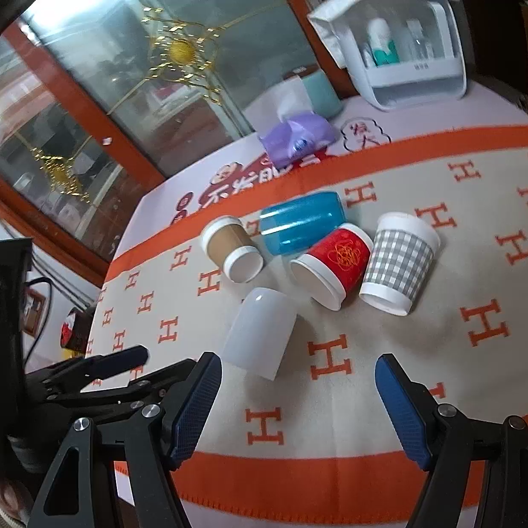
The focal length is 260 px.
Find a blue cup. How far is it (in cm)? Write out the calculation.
Location: (292, 226)
Edges: (262, 236), (343, 210)
Size in pixels = sqrt((343 - 262)^2 + (236 - 210)^2) = 85 px
True size ≈ 11.2 cm
Depth = focal length * true size / size in pixels = 260 * 11.2 / 85 = 34.3 cm
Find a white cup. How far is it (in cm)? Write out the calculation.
Location: (264, 322)
Edges: (245, 370), (275, 290)
Size in pixels = sqrt((275 - 245)^2 + (370 - 290)^2) = 85 px
True size ≈ 9.4 cm
Depth = focal length * true size / size in pixels = 260 * 9.4 / 85 = 28.8 cm
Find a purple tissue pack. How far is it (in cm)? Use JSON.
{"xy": [304, 133], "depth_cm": 45.2}
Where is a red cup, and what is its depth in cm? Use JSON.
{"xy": [332, 266], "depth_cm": 26.7}
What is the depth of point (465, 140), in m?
0.351
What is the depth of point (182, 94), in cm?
55.4
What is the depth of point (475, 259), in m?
0.265
